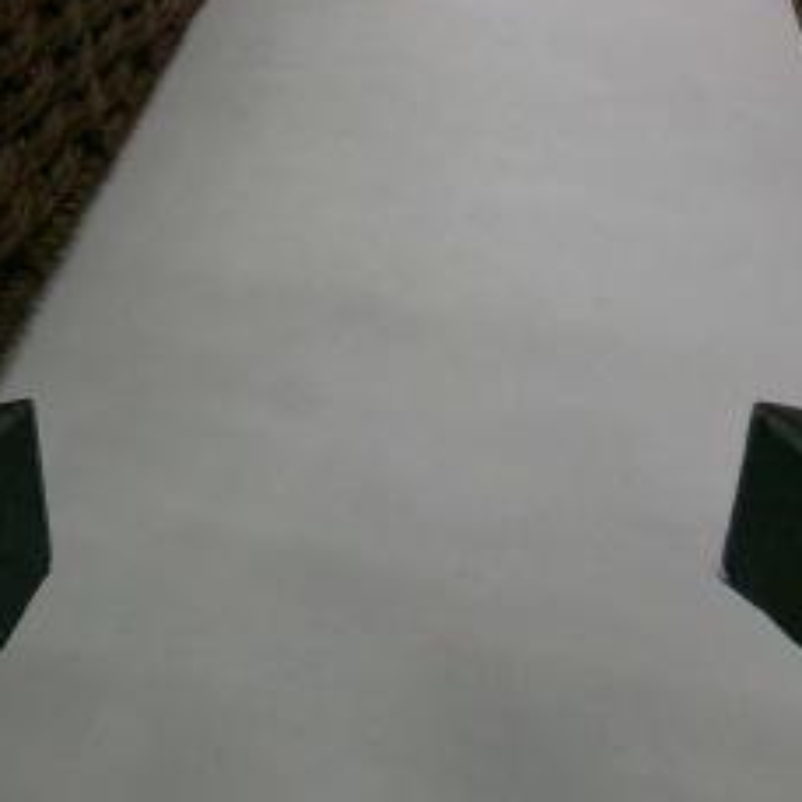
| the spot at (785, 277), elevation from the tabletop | 0.0 centimetres |
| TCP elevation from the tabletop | 4.5 centimetres |
